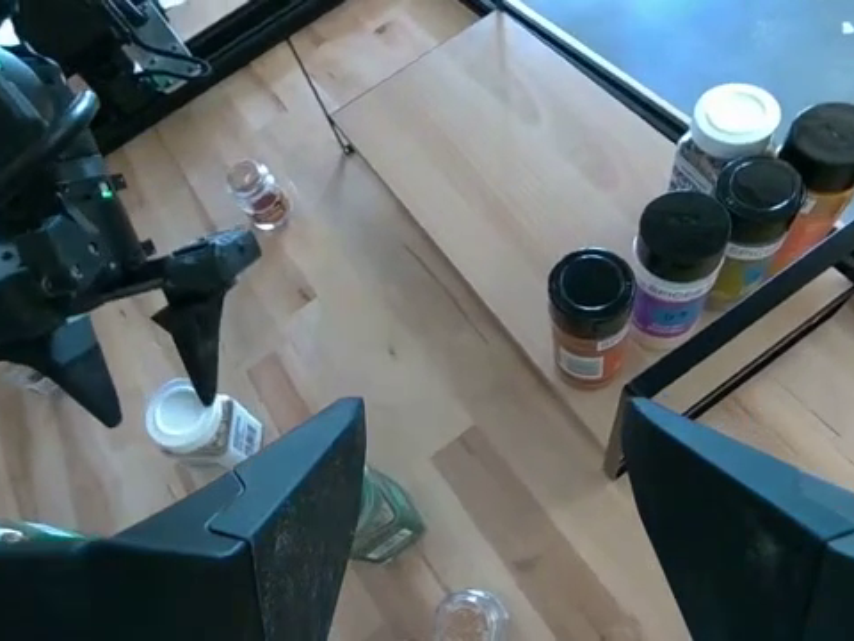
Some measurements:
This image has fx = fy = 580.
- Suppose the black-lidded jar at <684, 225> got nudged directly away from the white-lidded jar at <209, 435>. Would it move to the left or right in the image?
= right
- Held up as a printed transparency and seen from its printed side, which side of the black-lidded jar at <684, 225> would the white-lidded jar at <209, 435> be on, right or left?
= left
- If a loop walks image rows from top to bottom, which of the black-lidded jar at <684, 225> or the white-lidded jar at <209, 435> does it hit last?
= the white-lidded jar
